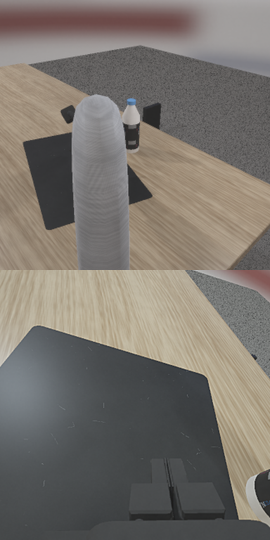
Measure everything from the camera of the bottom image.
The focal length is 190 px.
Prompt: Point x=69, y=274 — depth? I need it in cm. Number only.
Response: 44.9

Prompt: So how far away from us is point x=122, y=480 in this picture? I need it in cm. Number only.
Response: 20.3

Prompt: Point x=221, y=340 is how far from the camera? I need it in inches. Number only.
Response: 18.5

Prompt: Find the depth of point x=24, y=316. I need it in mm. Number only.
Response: 317

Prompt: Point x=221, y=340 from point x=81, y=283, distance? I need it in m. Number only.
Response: 0.352

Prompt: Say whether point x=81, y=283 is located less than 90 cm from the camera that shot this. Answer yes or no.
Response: Yes

